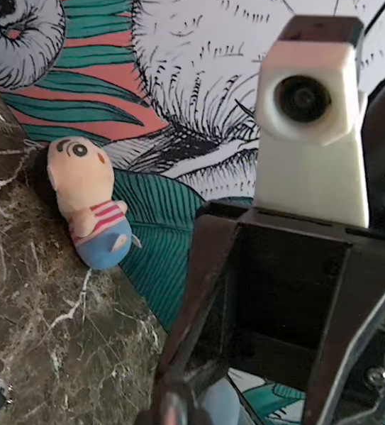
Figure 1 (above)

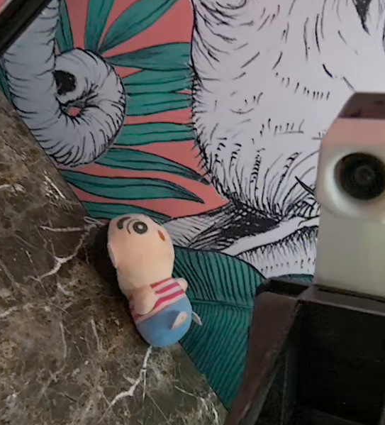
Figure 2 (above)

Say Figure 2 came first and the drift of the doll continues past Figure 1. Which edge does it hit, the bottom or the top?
The top
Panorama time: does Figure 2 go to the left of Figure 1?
Yes
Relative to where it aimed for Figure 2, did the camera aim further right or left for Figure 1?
Right
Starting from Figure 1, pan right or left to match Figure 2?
Left
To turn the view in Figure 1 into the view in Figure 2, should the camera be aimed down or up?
Up
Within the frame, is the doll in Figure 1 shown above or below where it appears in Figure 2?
Above
